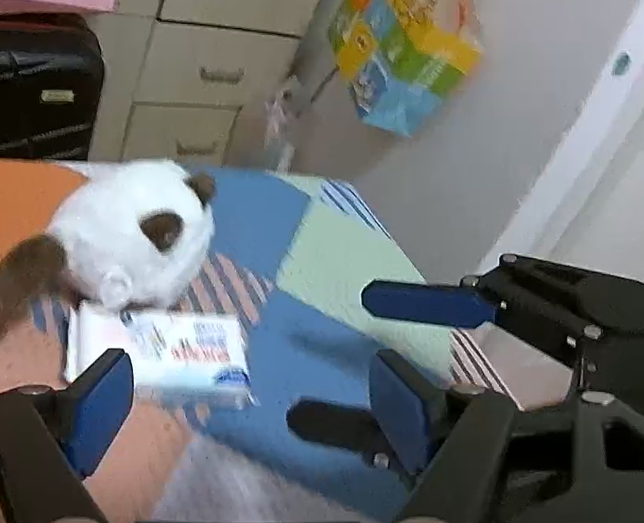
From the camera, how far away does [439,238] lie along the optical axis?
959mm

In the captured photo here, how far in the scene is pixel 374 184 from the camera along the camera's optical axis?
1.089 metres

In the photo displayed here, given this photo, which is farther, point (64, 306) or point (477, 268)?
point (477, 268)

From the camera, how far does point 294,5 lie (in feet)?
3.800

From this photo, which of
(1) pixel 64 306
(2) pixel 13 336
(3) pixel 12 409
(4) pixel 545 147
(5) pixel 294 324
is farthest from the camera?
(4) pixel 545 147

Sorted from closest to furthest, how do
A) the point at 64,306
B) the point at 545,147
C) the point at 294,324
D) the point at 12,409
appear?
the point at 12,409, the point at 64,306, the point at 294,324, the point at 545,147

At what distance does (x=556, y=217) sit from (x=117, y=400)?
2.789 feet

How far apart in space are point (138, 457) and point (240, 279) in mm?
140

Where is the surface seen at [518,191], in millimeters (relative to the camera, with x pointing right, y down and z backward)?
(287, -98, -828)

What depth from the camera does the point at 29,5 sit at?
71.9cm

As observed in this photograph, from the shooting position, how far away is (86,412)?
0.110 meters

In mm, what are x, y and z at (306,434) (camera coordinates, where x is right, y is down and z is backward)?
(-5, 59, -199)

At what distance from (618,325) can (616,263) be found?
926 millimetres

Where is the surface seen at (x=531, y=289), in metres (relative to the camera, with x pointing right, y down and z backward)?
(0.092, 0.013, -0.250)

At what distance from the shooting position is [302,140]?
4.150 feet

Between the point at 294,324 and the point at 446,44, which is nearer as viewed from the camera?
the point at 294,324

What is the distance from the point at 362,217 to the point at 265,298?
149 millimetres

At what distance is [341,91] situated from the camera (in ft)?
3.788

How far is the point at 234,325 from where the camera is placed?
288 mm

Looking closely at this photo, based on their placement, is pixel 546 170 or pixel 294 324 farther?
pixel 546 170

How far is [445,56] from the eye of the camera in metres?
0.837

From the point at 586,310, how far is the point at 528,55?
679 mm

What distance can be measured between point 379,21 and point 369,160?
27.7 cm
